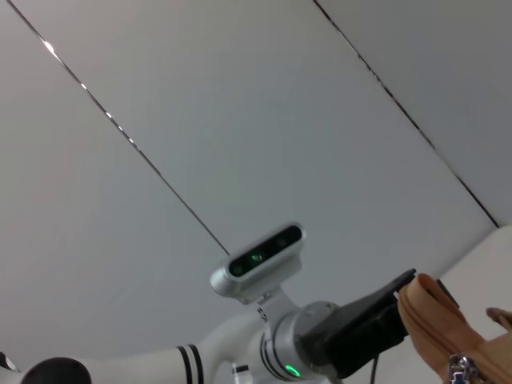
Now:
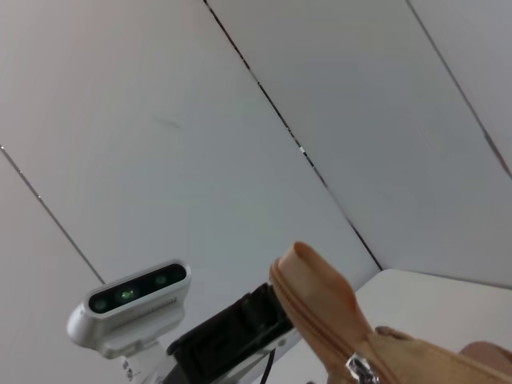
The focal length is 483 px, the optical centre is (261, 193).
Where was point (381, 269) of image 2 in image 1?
[497, 226]
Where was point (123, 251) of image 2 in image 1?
[241, 223]
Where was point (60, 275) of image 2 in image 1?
[190, 247]
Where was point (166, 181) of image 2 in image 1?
[274, 156]
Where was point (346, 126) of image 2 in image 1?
[451, 85]
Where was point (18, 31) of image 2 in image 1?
[134, 32]
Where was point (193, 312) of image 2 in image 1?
[309, 276]
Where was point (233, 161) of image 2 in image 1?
[336, 130]
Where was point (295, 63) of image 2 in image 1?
[394, 26]
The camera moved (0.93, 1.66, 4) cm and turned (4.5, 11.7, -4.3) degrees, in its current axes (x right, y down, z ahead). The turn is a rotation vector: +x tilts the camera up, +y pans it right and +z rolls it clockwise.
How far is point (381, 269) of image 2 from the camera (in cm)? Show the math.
Same point in image 1: (497, 226)
Lens distortion: small
With the camera's turn undone = (497, 226) rotated by (-4.5, -11.7, 4.3) degrees = (382, 274)
Shift in y = 274 - 269 = 5 px, too small to triangulate
Estimated depth ≈ 91.1 cm
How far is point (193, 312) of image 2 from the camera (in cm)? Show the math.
Same point in image 1: (309, 276)
Lens distortion: small
With the camera's turn undone = (309, 276) rotated by (-4.5, -11.7, 4.3) degrees = (202, 316)
Shift in x = 202 - 193 = 9 px, too small to triangulate
Estimated depth ≈ 80.9 cm
